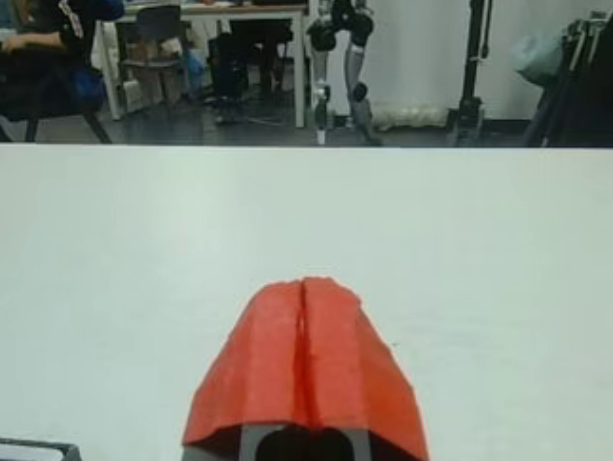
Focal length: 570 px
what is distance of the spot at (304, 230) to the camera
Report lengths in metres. Roughly 0.456 metres.
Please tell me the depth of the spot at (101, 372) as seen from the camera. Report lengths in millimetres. Roughly 290 millimetres.
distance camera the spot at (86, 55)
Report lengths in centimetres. Roughly 268.7 centimetres.
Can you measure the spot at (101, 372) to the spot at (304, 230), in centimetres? Roughly 21.1 centimetres.
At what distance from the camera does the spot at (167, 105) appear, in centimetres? Roughly 403.6 centimetres.
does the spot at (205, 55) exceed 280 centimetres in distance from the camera Yep.
